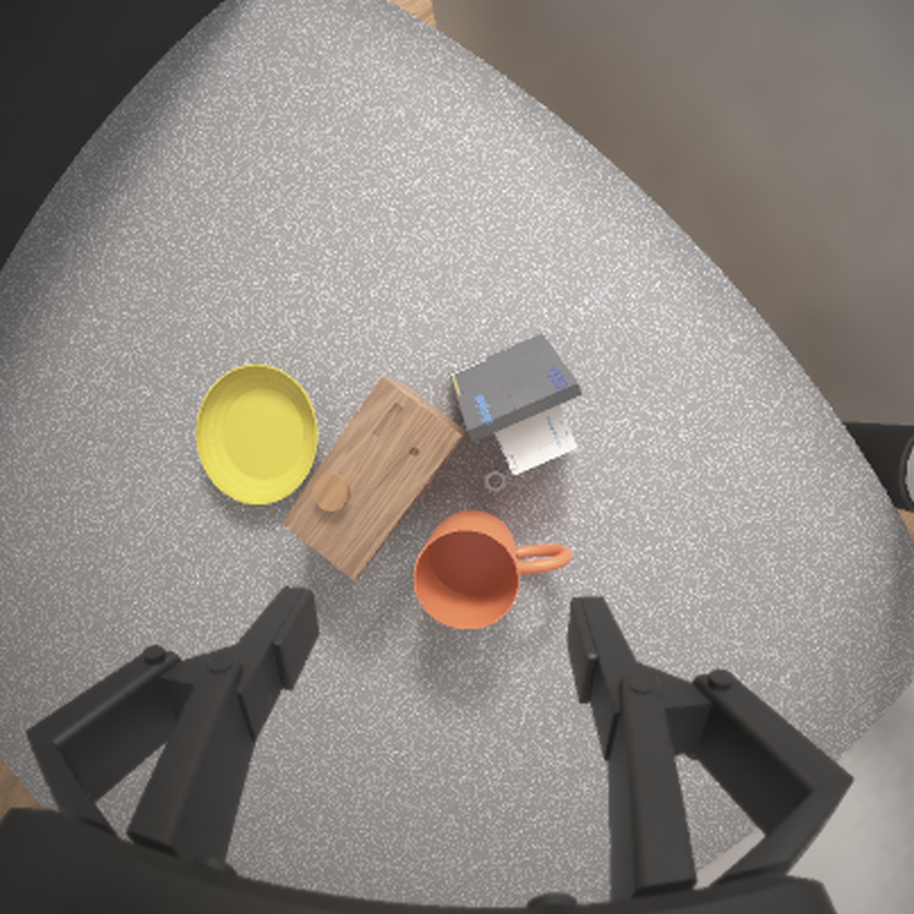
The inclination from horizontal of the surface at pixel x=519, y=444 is 0 deg.
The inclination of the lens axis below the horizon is 83 deg.
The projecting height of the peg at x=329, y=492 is 0.008 m.
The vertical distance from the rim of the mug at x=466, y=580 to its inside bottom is 0.071 m.
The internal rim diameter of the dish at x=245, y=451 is 0.116 m.
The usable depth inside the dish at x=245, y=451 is 0.017 m.
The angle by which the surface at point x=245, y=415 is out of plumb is 90 deg.
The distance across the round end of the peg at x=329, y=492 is 0.026 m.
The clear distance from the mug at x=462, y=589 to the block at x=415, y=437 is 0.026 m.
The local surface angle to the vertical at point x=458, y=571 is 90 deg.
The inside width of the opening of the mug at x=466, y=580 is 0.073 m.
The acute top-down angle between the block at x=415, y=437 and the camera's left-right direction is 53 deg.
